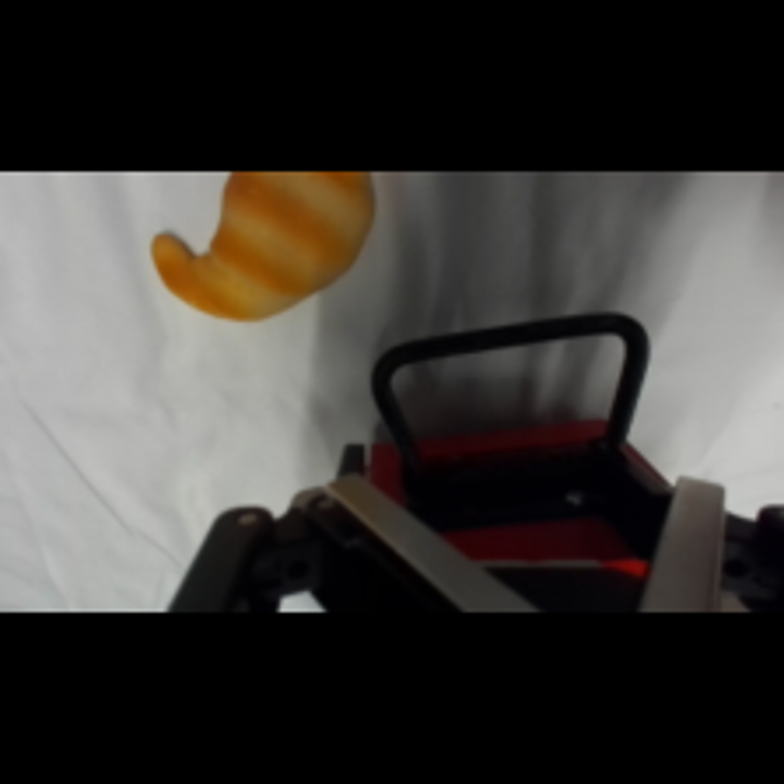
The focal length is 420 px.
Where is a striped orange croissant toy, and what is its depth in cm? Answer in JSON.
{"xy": [281, 239], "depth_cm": 15.3}
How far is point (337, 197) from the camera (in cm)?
15.0
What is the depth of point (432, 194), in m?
0.172
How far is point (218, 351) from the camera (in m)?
0.198
